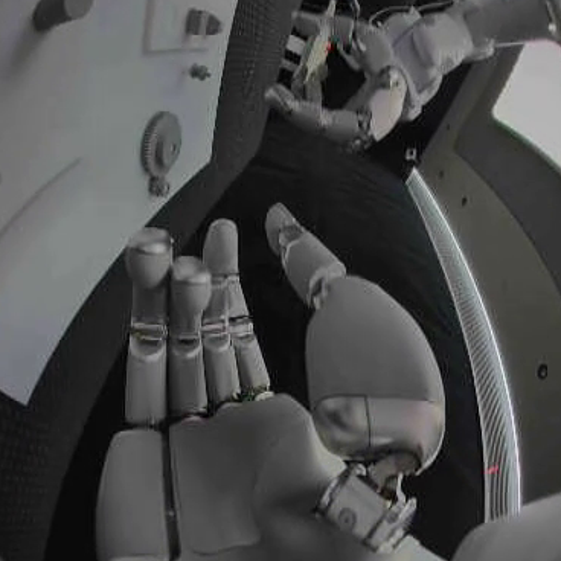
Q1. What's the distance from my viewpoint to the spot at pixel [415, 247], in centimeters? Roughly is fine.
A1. Somewhere near 155 centimeters.

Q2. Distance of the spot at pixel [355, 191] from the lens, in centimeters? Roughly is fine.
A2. The spot at pixel [355, 191] sits about 163 centimeters away.

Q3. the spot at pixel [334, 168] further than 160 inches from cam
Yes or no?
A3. No

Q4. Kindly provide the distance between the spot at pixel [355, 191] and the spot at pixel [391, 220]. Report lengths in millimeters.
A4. Around 373 millimeters.

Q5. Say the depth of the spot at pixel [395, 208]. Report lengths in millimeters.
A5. Somewhere near 1809 millimeters.

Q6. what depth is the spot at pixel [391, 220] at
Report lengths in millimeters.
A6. I'd estimate 1610 millimeters.

